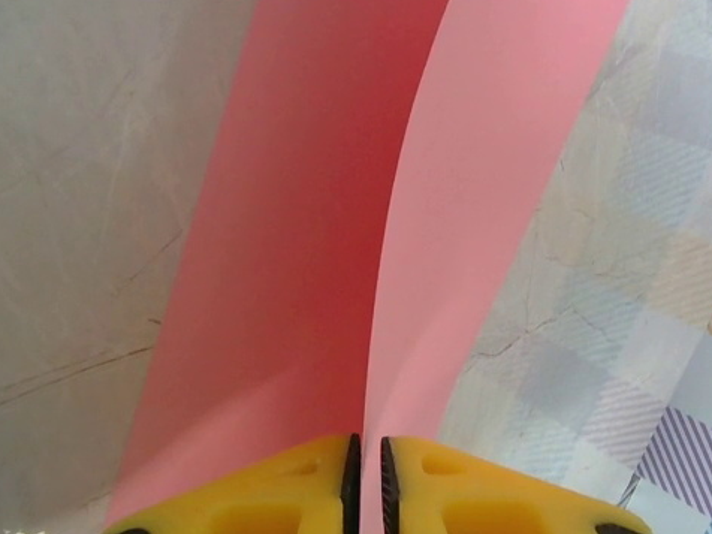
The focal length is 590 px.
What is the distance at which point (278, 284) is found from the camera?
0.10m

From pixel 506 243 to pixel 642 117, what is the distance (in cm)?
8.0

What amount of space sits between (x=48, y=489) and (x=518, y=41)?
11.6 centimetres

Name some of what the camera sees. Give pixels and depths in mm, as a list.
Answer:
- paper [494, 180]: 137 mm

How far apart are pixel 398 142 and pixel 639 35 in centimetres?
10.5

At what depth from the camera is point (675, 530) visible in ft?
2.01

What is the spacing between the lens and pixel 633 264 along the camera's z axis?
262 mm

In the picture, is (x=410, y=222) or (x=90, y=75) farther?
(x=410, y=222)

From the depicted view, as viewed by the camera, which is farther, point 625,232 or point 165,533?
point 625,232

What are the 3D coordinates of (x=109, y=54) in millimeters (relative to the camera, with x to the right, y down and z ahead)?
(-27, -24, 65)

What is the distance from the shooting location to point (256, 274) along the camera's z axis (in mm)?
95

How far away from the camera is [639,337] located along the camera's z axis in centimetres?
33.7

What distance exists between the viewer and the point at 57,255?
0.07m

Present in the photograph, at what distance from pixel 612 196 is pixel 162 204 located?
17.3cm

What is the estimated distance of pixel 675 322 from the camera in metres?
0.41

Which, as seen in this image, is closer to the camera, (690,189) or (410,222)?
(410,222)

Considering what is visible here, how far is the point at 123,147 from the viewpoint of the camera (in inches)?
2.77

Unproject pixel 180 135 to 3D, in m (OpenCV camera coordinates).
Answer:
(-0.023, -0.017, 0.075)
